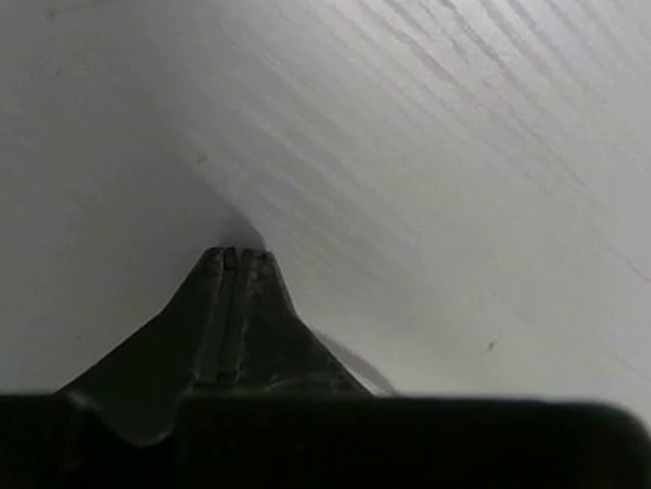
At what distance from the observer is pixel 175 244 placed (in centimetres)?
14.6

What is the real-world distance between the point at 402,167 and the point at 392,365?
4.6cm

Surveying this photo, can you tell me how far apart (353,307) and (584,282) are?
4.8cm

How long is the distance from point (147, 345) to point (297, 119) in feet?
0.188

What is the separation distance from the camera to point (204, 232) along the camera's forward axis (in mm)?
146

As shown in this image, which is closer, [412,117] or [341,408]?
[341,408]

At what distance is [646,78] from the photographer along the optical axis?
0.475 ft

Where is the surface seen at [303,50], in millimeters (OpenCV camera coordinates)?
(-4, -33, 132)

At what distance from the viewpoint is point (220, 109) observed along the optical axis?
13.5cm

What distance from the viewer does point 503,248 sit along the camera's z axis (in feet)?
0.519

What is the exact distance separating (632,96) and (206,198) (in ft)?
0.266

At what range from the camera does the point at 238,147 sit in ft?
0.456

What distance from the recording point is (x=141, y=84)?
130 millimetres

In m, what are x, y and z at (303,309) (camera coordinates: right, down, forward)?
(-0.005, 0.013, 0.158)

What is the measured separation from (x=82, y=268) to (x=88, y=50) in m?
0.042

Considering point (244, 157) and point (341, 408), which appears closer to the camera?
point (341, 408)

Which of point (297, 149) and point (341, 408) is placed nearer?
point (341, 408)

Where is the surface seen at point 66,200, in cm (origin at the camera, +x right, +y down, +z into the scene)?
(-4.7, -0.8, 13.9)

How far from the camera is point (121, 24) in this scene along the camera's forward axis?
0.125 metres

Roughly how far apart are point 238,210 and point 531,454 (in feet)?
0.376

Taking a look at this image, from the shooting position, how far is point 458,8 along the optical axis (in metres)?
0.133
